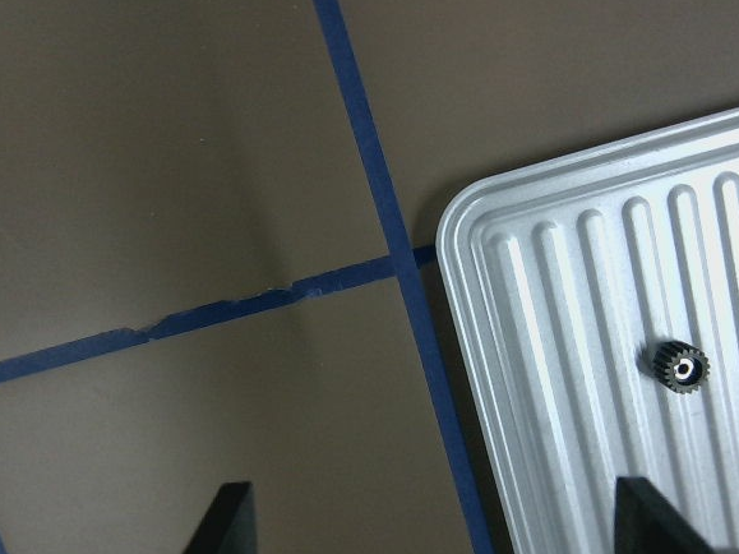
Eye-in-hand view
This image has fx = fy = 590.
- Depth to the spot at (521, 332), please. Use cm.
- Roughly 27.0 cm
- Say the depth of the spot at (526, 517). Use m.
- Roughly 0.286 m
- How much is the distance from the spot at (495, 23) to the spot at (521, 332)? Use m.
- Roughly 0.135 m
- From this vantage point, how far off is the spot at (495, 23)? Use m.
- Roughly 0.251 m
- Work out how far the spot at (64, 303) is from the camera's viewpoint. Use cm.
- Roughly 28.1 cm
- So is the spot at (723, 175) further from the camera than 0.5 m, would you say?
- Nope
